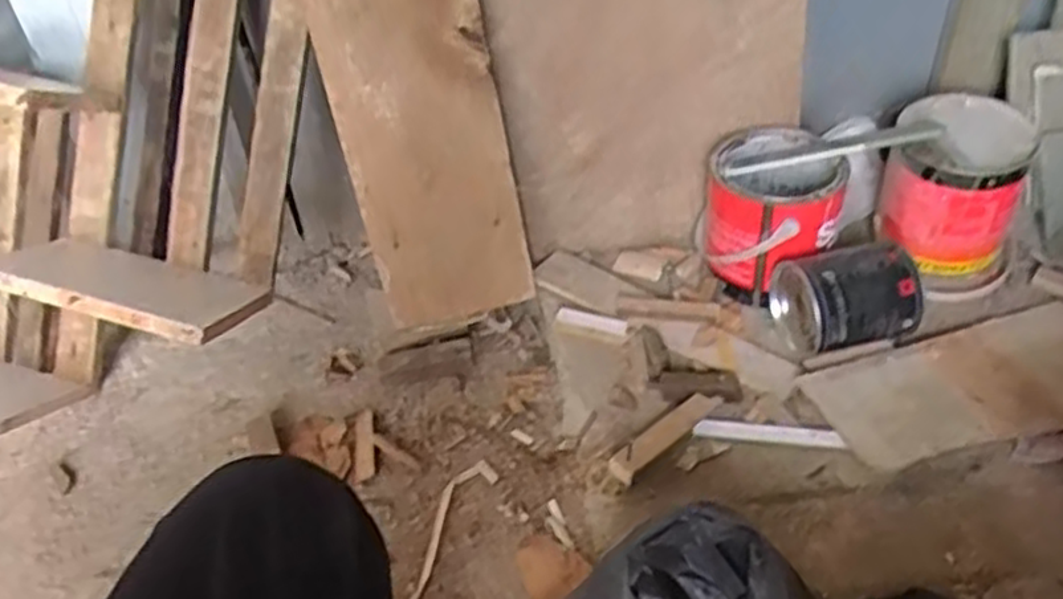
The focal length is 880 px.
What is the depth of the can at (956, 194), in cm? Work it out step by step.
Opposite edges: (956, 92), (956, 275)
Physical span ≈ 22.0 cm
Apparent span = 275 - 92 = 183 px
Depth = focal length × physical span / apparent span = 880 × 22.0 / 183 = 105.8 cm
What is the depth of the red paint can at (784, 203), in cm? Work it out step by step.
Opposite edges: (761, 125), (761, 304)
Physical span ≈ 21.3 cm
Apparent span = 304 - 125 = 179 px
Depth = focal length × physical span / apparent span = 880 × 21.3 / 179 = 104.7 cm
